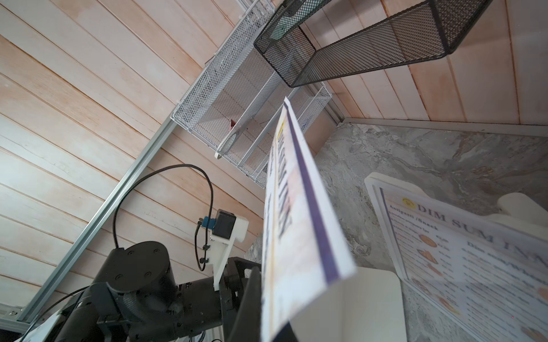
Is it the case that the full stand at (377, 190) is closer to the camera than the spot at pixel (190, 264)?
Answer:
Yes
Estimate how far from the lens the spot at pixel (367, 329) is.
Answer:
32.5 centimetres
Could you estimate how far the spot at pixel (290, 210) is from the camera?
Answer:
7.8 centimetres
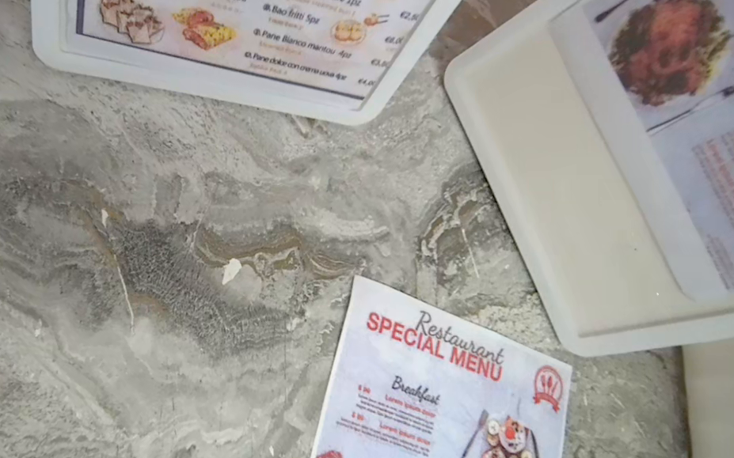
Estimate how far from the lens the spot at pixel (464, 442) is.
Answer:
28.1 centimetres
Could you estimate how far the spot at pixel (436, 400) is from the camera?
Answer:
27.7 centimetres
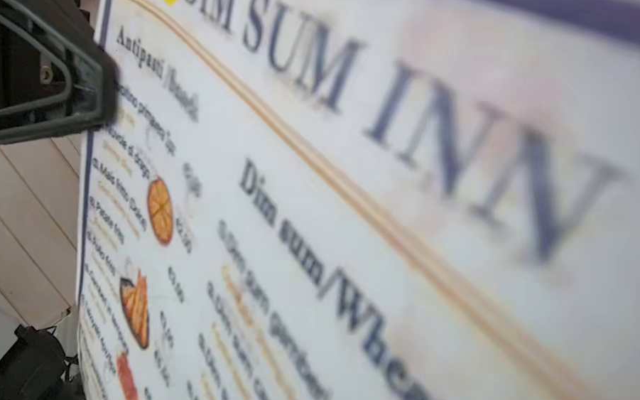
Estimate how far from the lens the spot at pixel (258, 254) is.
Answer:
7.5 centimetres
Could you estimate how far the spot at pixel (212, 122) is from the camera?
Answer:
8.2 centimetres
